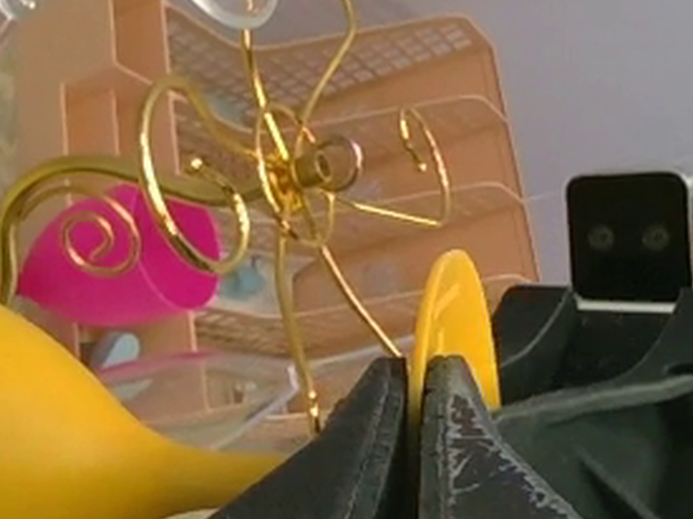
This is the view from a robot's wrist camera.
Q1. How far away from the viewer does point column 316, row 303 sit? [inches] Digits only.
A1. 37.3

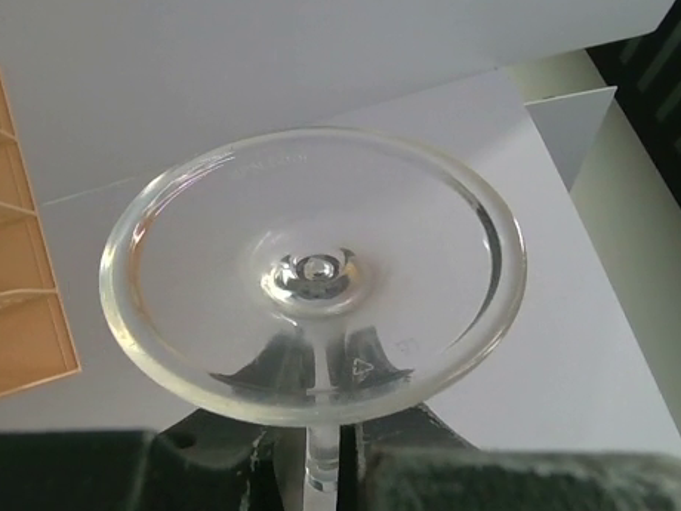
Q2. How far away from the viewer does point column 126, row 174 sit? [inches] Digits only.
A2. 34.6

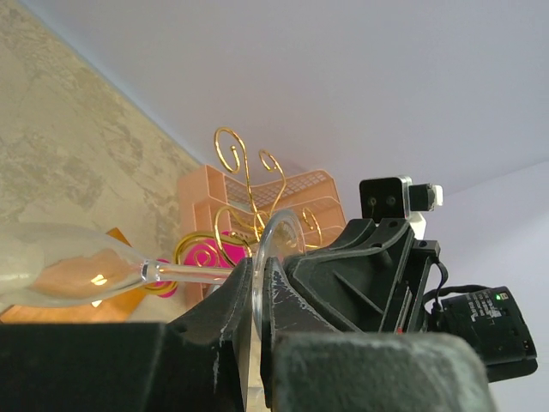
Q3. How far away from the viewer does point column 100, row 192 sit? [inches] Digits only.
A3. 22.9

